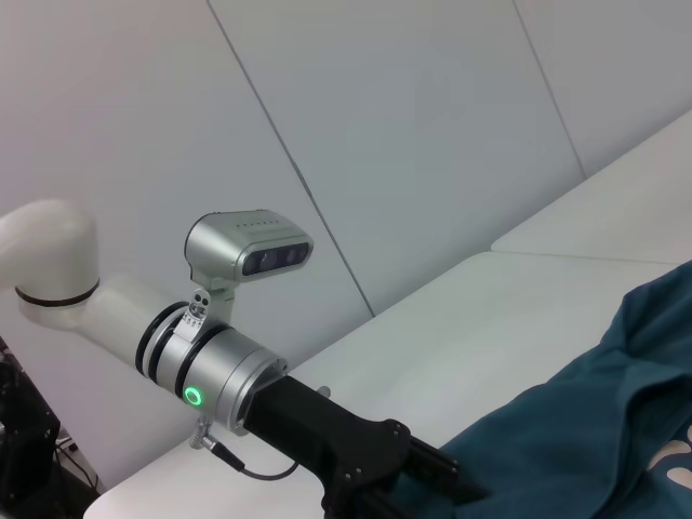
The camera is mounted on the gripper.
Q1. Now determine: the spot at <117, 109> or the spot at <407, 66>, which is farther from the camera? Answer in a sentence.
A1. I'd go with the spot at <407, 66>.

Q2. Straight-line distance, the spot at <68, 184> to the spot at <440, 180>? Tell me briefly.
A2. ~476 millimetres

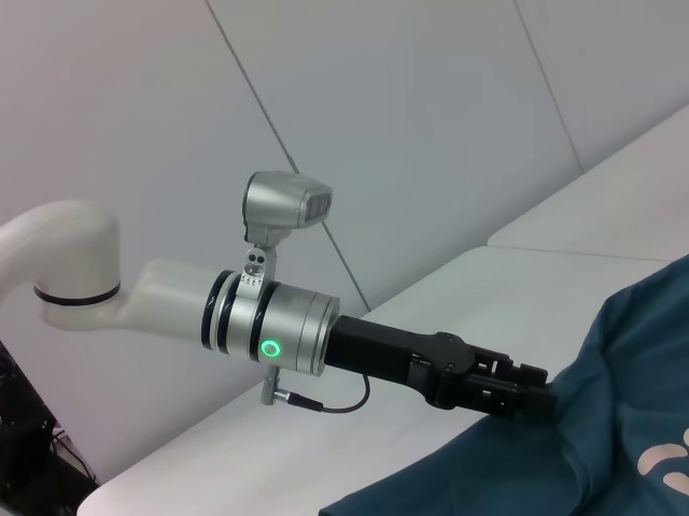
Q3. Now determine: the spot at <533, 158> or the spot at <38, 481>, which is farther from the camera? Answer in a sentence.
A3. I'd go with the spot at <38, 481>.

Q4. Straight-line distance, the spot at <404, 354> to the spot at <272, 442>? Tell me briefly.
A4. ~272 millimetres

